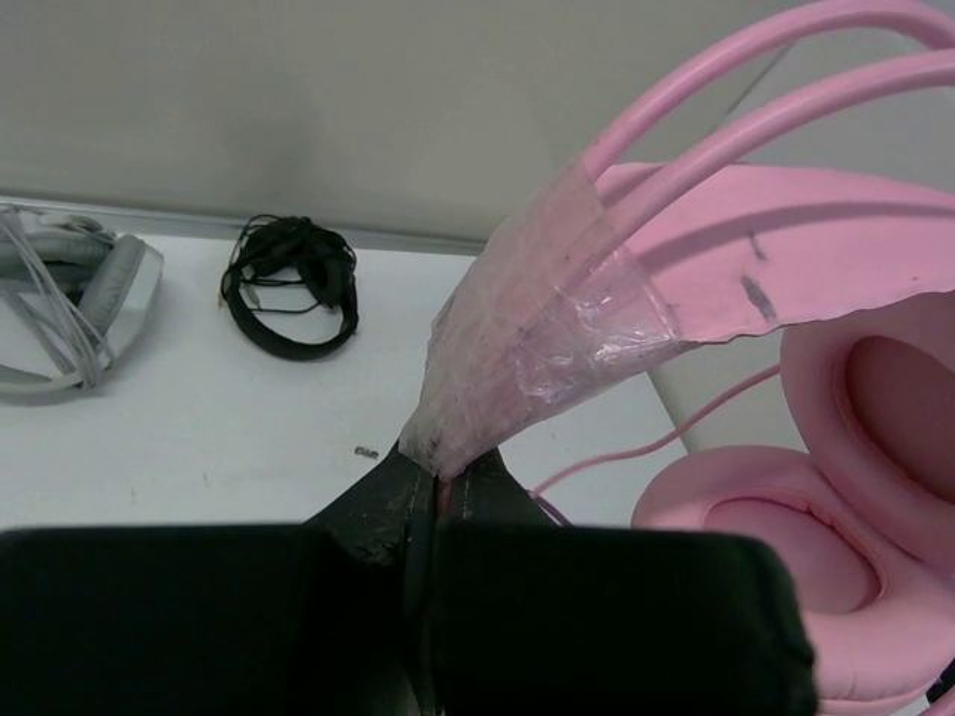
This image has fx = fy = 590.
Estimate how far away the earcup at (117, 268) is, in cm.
57.2
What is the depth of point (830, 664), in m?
0.172
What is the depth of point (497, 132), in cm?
78.7
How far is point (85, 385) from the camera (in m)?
0.546
